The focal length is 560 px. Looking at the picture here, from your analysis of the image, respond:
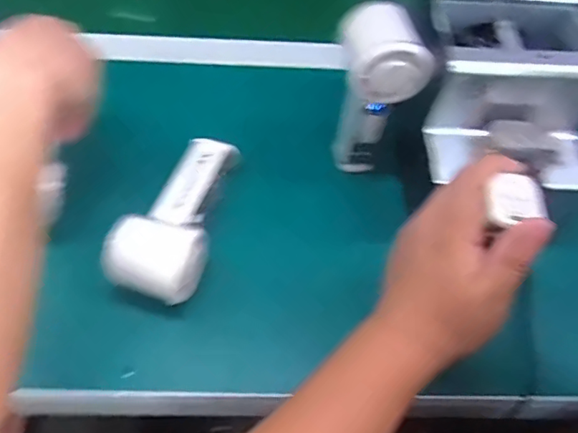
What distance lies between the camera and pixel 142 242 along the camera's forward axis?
415 millimetres

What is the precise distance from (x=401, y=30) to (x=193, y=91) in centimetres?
26.1

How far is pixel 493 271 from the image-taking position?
0.318 m

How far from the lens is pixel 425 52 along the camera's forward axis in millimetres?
396

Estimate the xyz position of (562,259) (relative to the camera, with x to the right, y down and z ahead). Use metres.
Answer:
(0.235, 0.036, 0.499)

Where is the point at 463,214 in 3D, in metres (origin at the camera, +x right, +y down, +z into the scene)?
(0.097, -0.001, 0.322)

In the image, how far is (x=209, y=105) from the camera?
1.992ft

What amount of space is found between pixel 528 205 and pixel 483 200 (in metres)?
0.025

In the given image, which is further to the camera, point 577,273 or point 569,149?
point 577,273

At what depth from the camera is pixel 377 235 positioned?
0.575 metres

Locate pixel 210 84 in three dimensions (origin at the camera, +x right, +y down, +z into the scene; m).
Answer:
(-0.085, -0.143, 0.600)

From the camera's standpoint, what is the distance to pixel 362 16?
434mm

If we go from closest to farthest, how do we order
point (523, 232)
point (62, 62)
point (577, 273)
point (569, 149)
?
point (523, 232) < point (62, 62) < point (569, 149) < point (577, 273)

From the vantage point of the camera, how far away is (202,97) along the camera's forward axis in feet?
1.988

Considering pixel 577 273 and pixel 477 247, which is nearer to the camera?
pixel 477 247

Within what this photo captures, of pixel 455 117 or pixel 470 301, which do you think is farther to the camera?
pixel 455 117

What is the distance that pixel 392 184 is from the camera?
530mm

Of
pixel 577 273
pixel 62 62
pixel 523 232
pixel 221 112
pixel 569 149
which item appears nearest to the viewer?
pixel 523 232

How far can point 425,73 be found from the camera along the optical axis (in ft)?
1.347

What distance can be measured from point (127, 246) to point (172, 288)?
46 millimetres

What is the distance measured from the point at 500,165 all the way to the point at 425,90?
0.111 metres

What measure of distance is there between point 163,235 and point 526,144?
0.278 m
